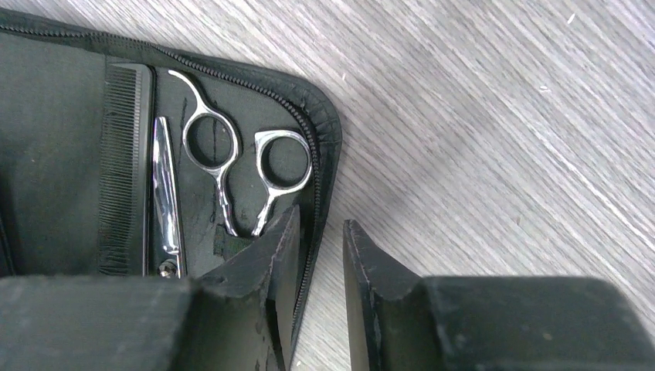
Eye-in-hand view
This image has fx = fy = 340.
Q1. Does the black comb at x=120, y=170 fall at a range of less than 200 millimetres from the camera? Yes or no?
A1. Yes.

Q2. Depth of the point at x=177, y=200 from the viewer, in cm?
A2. ~15.7 centimetres.

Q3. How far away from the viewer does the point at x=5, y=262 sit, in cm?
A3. ~17.5 centimetres.

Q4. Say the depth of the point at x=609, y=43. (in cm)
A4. ~12.2 centimetres.

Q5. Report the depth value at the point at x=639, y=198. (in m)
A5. ~0.133 metres.

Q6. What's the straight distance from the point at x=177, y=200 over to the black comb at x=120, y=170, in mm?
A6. ~30 millimetres.

